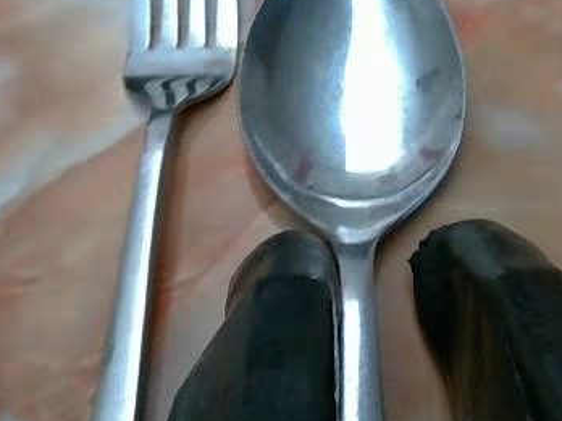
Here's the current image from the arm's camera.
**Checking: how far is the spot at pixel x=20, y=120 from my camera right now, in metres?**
0.138 metres

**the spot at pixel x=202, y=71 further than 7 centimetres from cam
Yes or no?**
yes

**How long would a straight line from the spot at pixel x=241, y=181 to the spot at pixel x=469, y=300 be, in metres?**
0.051 metres

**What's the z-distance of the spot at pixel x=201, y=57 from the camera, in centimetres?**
13.9 centimetres

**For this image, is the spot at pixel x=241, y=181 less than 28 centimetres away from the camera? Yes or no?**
yes

